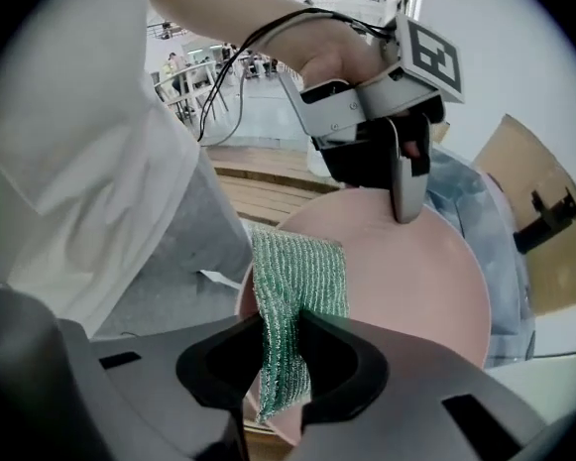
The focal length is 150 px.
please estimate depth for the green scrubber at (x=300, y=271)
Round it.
about 10 cm
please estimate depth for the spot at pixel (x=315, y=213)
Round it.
about 14 cm
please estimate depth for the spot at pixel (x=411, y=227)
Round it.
about 14 cm
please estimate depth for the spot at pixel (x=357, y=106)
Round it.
about 8 cm
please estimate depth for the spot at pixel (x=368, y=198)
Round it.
about 13 cm
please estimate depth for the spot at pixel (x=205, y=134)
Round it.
about 142 cm
